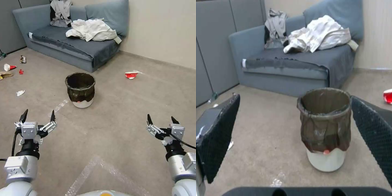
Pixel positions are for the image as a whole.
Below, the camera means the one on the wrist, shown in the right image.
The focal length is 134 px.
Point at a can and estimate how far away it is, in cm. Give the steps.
Location: (325, 127)
Edge pixels: (300, 129), (350, 129)
Size in the image = 350 - 300 = 50 px
Actual size ≈ 22.0 cm
Distance from the camera = focal length × actual size / size in the image = 134 × 22.0 / 50 = 59.0 cm
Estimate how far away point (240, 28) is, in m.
1.983
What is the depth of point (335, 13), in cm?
137.7
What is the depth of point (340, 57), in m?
1.123
